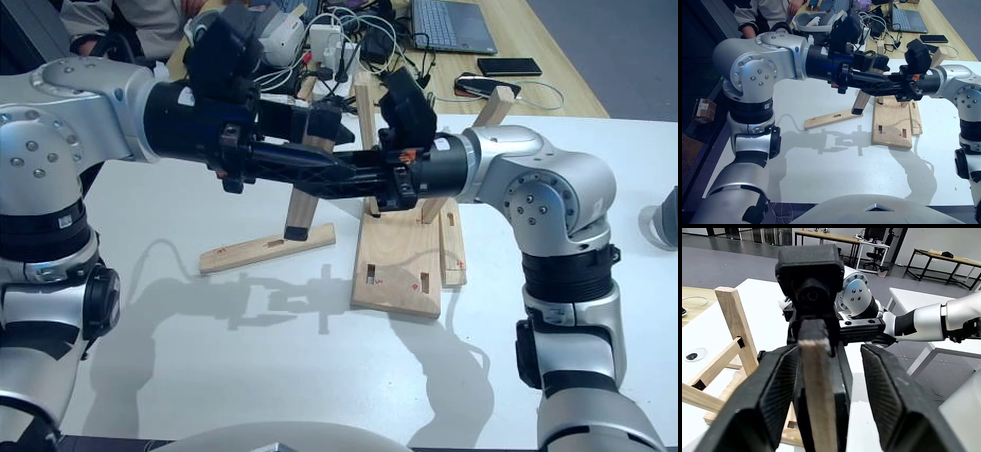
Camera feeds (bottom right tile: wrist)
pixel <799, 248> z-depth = 9.5 centimetres
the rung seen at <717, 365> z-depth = 25.3 centimetres
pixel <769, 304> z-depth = 70.7 centimetres
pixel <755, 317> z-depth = 60.9 centimetres
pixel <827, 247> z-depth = 9.3 centimetres
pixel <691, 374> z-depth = 37.3 centimetres
